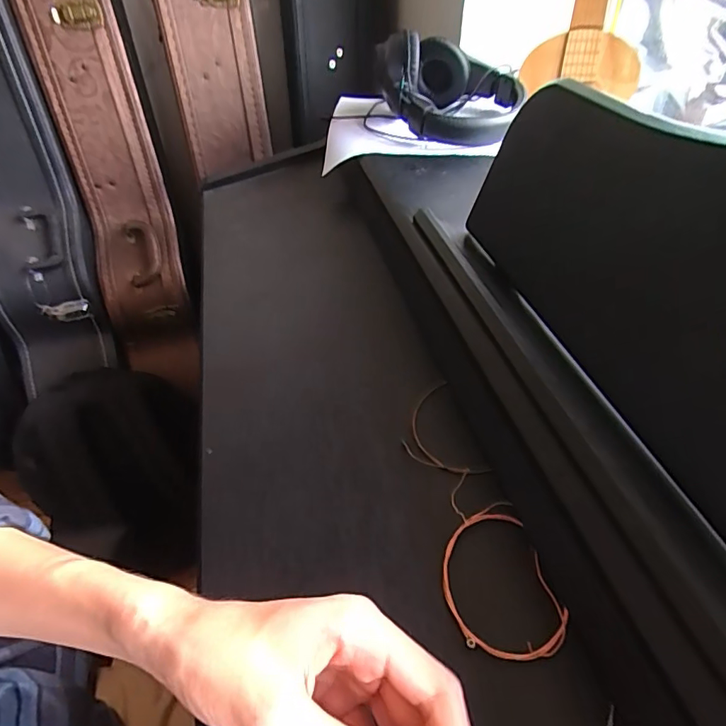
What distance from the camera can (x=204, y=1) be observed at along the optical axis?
85.5 cm

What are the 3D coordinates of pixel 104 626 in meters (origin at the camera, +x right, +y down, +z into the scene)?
(-0.120, 0.122, 0.222)

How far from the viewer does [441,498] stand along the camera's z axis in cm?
29.6

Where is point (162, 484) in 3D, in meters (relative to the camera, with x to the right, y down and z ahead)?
(-0.366, 0.221, 0.873)

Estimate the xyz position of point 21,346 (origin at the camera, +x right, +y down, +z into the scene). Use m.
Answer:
(-0.654, -0.032, 0.916)

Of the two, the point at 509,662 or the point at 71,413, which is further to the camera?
the point at 71,413

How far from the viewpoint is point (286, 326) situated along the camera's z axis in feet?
1.611

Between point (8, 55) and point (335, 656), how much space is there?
1.063 metres

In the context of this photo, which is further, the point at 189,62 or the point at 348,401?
the point at 189,62

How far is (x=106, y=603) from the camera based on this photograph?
8.79 inches

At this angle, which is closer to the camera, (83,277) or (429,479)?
(429,479)

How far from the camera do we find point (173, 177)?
121.4 cm

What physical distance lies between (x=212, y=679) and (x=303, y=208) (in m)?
0.520

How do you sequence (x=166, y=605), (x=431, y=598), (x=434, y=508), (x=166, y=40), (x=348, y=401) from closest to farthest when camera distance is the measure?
(x=166, y=605) → (x=431, y=598) → (x=434, y=508) → (x=348, y=401) → (x=166, y=40)

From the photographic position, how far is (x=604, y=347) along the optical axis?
0.467m

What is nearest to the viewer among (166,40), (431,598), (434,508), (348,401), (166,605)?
(166,605)

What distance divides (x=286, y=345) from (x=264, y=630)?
0.301m

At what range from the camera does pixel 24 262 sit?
0.855m

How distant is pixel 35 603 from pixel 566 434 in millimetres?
286

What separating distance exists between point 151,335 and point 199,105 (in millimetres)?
473

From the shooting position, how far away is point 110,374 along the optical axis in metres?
0.895

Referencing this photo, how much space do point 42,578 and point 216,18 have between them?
0.958m

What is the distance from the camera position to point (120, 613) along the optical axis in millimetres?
218
